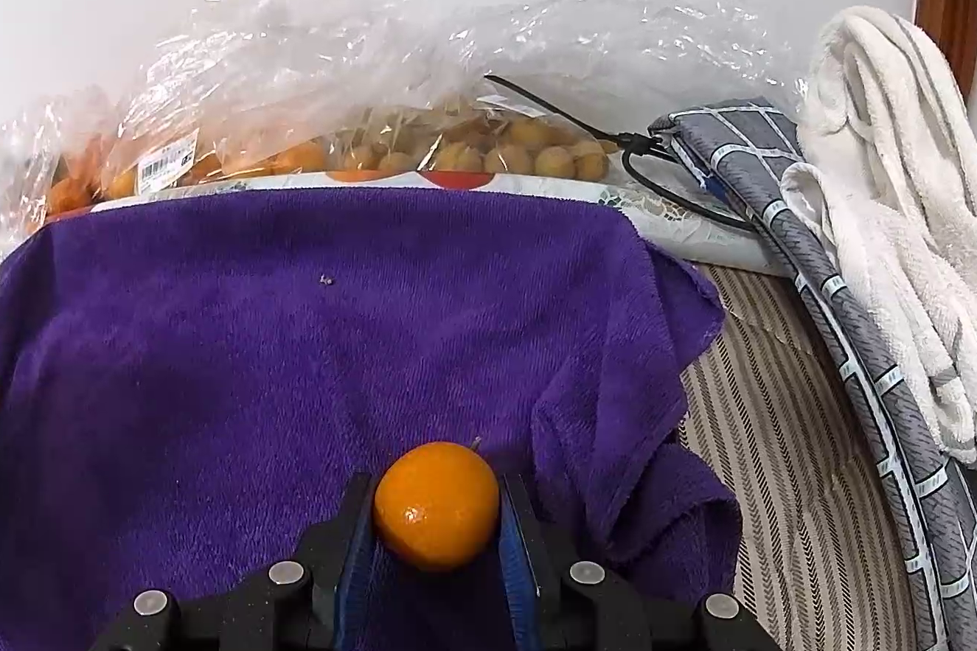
the smaller orange at pixel (437, 500) - width (mm) = 31
distance from the purple towel at pixel (196, 366) to the grey cloth at pixel (736, 147) (mm) = 266
which nearer the grey cloth at pixel (736, 147) or the smaller orange at pixel (437, 500) = smaller orange
